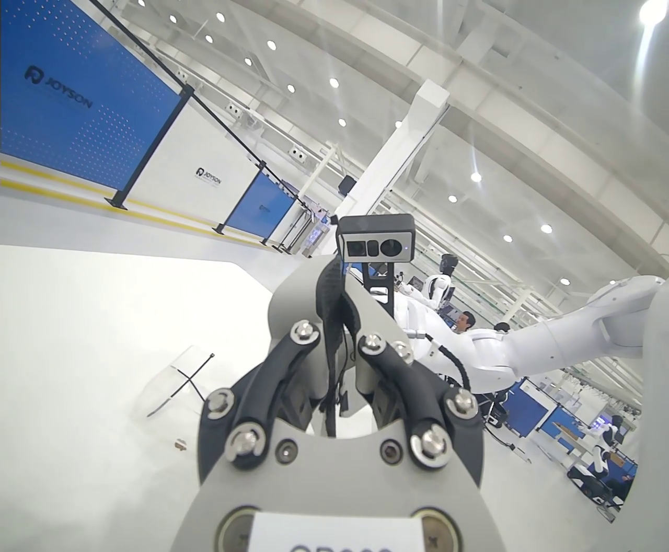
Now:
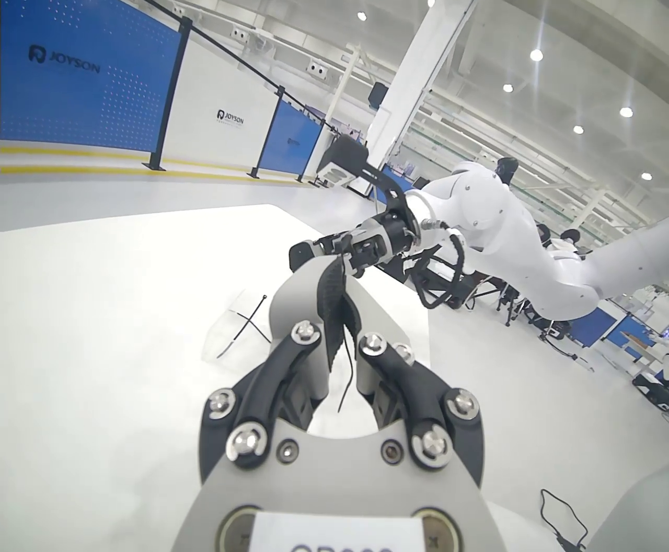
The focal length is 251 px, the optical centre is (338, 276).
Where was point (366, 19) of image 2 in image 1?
[345, 125]
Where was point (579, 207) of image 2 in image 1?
[509, 302]
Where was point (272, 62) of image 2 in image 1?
[258, 139]
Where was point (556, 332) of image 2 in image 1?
[494, 420]
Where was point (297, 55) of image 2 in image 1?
[282, 138]
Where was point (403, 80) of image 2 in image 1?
[369, 178]
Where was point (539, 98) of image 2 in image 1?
[477, 210]
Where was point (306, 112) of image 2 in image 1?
[281, 186]
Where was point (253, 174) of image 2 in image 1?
[218, 230]
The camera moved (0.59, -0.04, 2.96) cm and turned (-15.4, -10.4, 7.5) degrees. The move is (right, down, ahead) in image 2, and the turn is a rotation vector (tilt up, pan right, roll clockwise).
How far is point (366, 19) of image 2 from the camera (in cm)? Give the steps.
In image 1: (345, 125)
Lens distortion: too large to triangulate
Depth ≈ 400.4 cm
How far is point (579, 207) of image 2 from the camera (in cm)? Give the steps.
In image 1: (509, 302)
Lens distortion: too large to triangulate
Depth ≈ 437.4 cm
